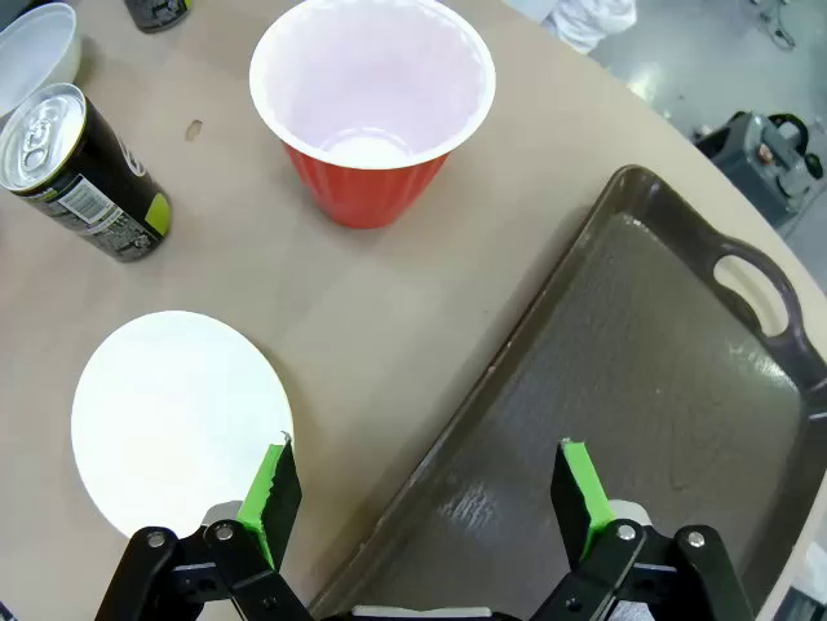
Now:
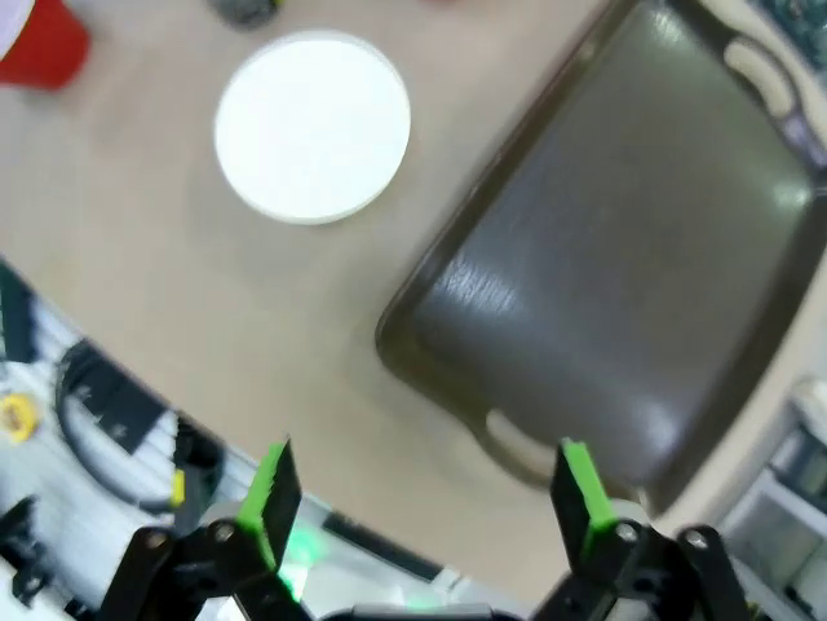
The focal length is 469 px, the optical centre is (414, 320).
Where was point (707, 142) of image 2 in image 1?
[690, 396]
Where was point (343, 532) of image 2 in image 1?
out of view
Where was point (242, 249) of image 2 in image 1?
[122, 535]
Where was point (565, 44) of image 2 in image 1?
[516, 293]
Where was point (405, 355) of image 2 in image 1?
out of view
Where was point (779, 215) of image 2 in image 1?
[770, 457]
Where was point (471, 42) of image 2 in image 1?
[393, 297]
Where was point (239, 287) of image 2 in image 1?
hidden
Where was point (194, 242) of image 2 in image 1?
[74, 515]
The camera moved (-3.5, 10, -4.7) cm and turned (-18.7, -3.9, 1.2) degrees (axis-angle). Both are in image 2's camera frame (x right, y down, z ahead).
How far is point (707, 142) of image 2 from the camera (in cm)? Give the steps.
In image 1: (690, 396)
Lens distortion: too large to triangulate
Depth ≈ 30.1 cm
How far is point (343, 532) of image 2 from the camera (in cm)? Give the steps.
In image 1: out of view, so can't triangulate
Depth ≈ 50.0 cm
